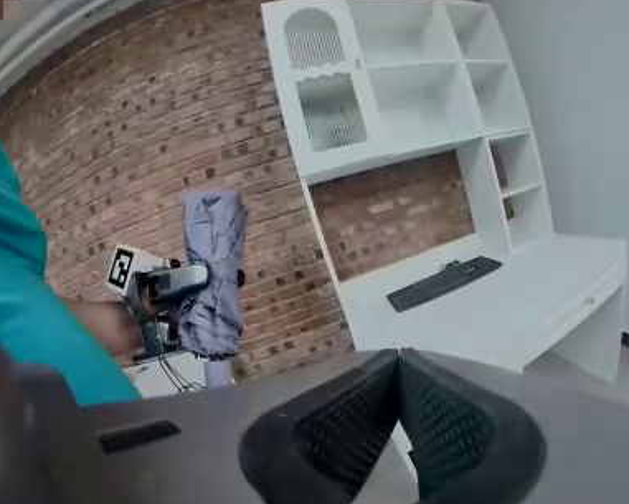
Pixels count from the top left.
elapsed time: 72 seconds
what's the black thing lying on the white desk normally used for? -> typing on a computer
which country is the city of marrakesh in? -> marrakesh is in morocco.
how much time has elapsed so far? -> 72 seconds have elapsed so far.
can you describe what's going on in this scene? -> someone in a teal top is using a hand-held gripper to hold a bundled greyish-purple item in front of a brick-patterned wall. to the right there's a white desk with shelves and a cabinet above it, and a black keyboard on top. the dark jaws of another gripper show at the bottom of the view.
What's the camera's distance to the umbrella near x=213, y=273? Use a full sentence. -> The umbrella near x=213, y=273 appears at a camera distance of 32.4 cm.
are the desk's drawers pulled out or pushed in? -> pushed in
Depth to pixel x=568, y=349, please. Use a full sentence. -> The distance from the camera to pixel x=568, y=349 is 84.2 cm.
